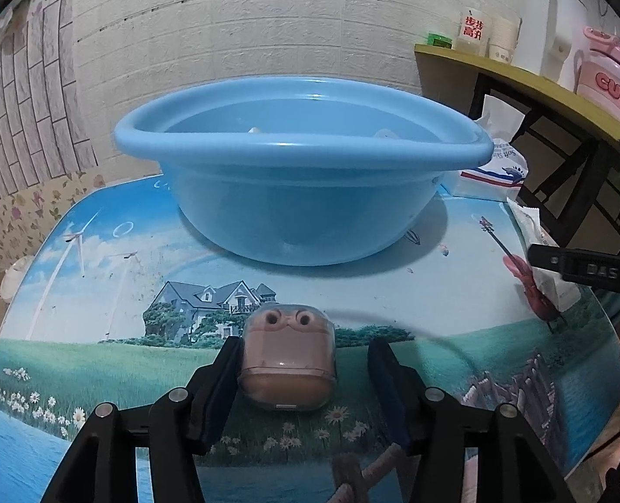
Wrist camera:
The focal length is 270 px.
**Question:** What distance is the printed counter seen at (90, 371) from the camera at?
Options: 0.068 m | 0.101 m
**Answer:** 0.101 m

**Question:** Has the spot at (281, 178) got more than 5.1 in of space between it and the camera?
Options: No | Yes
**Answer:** No

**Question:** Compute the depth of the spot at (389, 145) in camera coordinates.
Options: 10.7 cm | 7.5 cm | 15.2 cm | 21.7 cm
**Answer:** 7.5 cm

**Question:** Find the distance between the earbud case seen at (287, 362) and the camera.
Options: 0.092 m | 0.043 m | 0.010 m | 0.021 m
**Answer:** 0.092 m

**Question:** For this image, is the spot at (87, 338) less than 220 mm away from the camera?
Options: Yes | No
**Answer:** Yes

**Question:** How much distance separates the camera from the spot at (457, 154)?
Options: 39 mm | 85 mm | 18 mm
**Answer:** 85 mm

